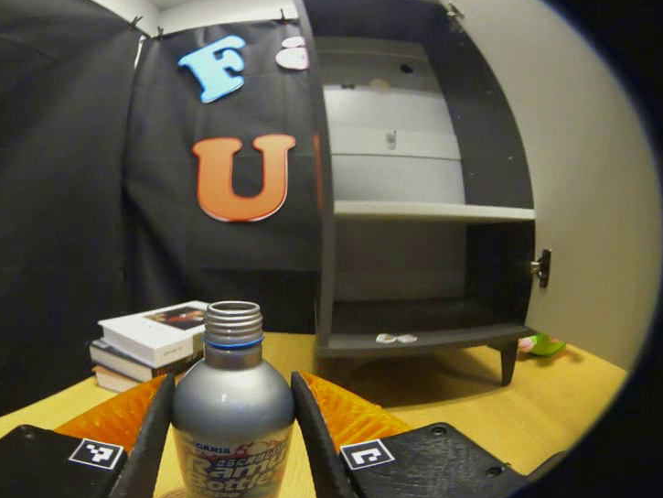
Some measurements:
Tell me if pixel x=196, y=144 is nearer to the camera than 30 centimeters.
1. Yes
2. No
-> 2
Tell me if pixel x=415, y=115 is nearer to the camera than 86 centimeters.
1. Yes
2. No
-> 1
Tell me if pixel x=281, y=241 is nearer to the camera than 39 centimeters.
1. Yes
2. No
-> 2
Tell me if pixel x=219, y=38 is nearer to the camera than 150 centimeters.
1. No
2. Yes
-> 2
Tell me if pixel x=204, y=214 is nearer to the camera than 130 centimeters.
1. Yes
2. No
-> 1
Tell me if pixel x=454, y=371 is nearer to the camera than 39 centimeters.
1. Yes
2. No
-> 2
